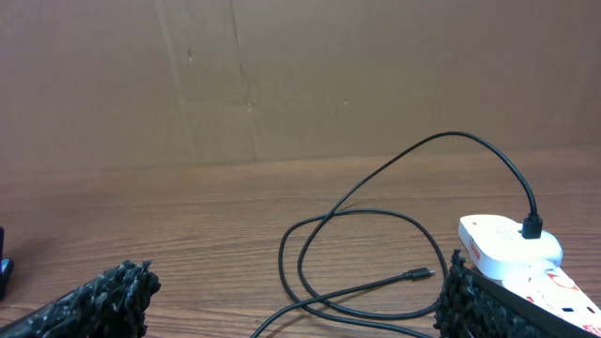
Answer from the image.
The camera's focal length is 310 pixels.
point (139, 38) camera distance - 58 cm
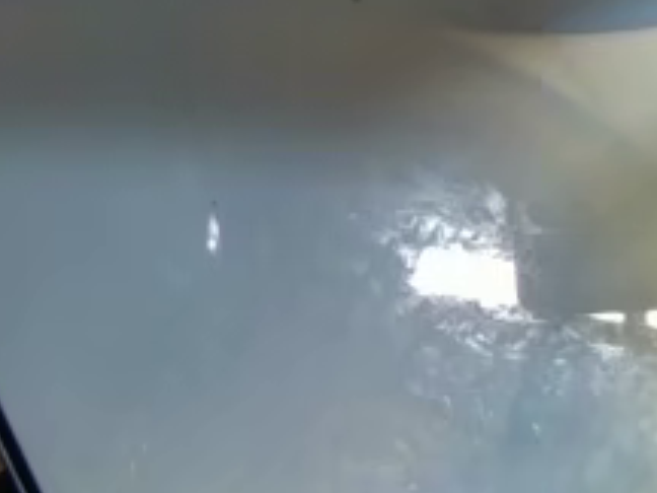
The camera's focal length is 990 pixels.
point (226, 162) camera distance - 8 cm
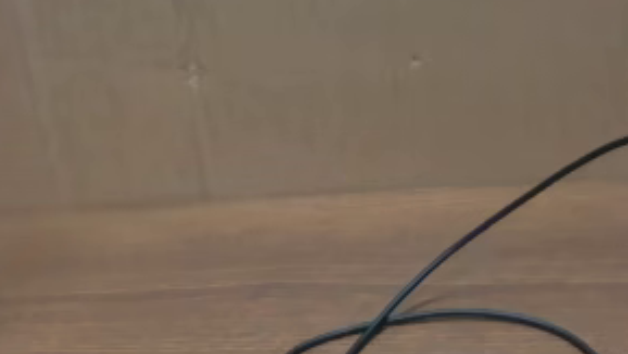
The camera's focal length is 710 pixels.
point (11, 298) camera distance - 53 cm
